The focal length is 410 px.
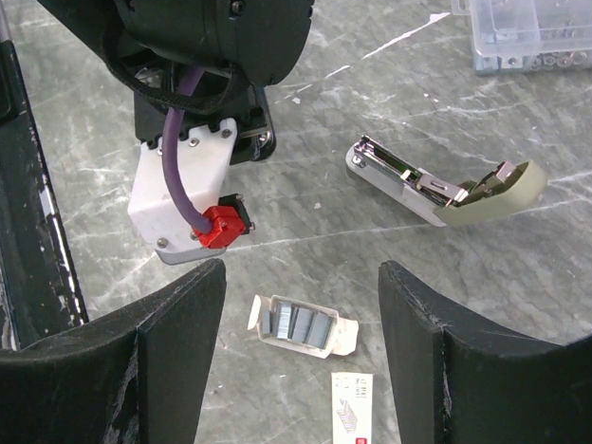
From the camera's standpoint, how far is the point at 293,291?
1.117ft

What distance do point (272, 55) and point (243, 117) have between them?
89mm

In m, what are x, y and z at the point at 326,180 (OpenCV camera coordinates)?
(0.028, -0.037, 0.366)

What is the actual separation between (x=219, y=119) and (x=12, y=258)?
289 millimetres

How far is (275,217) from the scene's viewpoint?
36.4 centimetres

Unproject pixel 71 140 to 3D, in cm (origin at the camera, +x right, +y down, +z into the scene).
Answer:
(-23.2, -8.4, 43.6)

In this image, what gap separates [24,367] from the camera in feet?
0.17

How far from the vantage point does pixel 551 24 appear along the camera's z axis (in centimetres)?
32.9

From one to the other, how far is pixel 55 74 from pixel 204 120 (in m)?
0.33

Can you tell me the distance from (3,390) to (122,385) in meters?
0.03

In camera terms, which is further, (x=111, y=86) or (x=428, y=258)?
(x=111, y=86)

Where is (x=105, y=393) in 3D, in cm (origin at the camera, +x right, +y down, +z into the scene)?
(-3.1, 2.8, 6.9)

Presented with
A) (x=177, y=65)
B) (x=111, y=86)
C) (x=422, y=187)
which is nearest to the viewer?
(x=177, y=65)

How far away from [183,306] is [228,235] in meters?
0.10

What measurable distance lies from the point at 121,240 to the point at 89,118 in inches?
5.85

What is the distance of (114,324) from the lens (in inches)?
3.57

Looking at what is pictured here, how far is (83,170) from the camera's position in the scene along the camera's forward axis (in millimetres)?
421

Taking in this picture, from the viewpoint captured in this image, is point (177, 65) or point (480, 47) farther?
point (480, 47)

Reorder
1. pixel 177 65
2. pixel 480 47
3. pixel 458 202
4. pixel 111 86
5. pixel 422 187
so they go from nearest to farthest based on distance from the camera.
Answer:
pixel 177 65, pixel 458 202, pixel 422 187, pixel 480 47, pixel 111 86

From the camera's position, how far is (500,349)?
0.208 feet

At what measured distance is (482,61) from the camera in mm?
364

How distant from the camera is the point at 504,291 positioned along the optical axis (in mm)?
309

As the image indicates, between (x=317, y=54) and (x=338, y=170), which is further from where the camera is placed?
(x=317, y=54)
